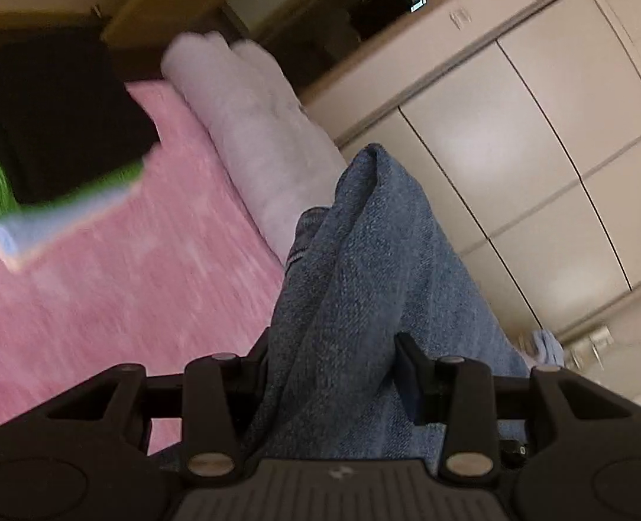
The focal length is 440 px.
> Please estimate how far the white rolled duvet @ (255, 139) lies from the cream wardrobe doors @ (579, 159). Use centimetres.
around 199 cm
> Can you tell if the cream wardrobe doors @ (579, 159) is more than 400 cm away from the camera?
no
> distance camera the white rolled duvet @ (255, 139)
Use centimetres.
around 91 cm
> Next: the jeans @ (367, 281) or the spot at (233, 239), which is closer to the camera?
the jeans @ (367, 281)
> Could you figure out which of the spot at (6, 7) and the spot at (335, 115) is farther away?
the spot at (335, 115)
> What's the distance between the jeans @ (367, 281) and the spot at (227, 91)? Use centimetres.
around 86 cm
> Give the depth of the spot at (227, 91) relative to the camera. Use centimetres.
around 88 cm
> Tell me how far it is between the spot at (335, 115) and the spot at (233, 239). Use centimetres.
around 155 cm
